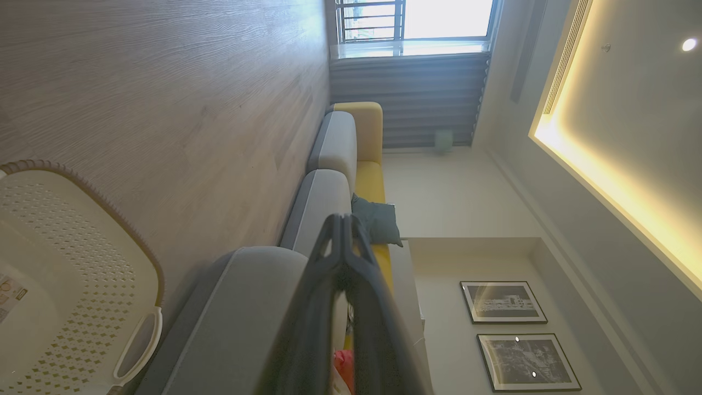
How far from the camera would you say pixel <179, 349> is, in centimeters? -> 52.9cm, roughly.
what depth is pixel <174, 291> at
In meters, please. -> Looks like 0.668m.
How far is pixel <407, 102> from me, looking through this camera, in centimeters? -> Roughly 345.1cm.
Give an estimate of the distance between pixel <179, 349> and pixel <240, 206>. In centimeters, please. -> Roughly 55.8cm in a straight line.
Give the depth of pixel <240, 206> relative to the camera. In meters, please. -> Roughly 1.018m.
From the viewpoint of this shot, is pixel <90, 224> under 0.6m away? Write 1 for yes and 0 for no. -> 1
